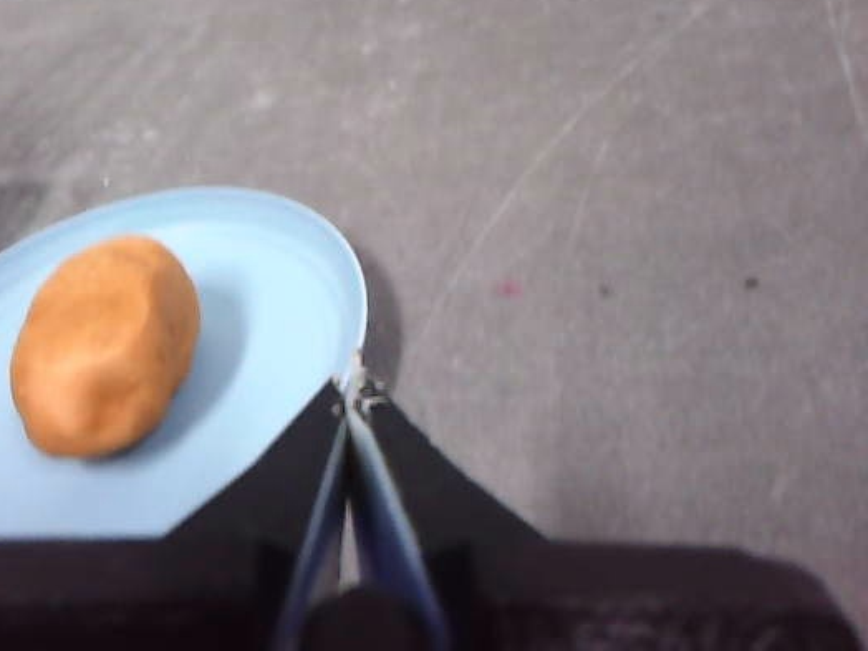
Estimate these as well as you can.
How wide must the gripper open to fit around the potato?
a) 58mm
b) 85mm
a) 58mm
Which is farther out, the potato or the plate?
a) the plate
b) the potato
a) the plate
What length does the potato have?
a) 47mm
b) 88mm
b) 88mm
